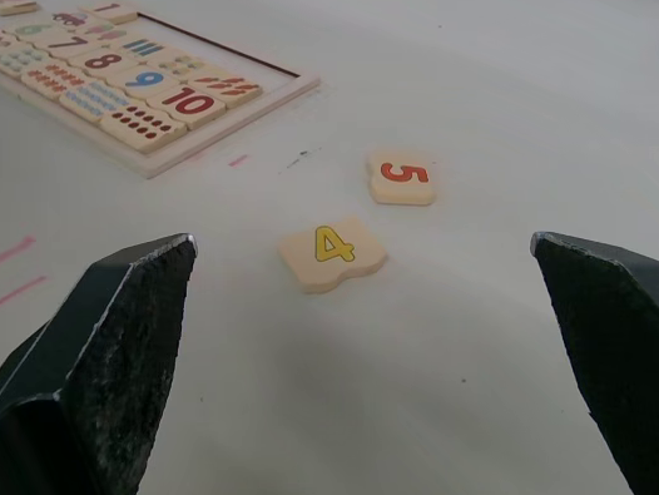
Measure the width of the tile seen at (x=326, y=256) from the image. Around 3.6 cm across.
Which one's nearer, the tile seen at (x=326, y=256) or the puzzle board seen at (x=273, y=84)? It looks like the tile is nearer.
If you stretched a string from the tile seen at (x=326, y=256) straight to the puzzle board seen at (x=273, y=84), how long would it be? About 14.0 cm, straight-line.
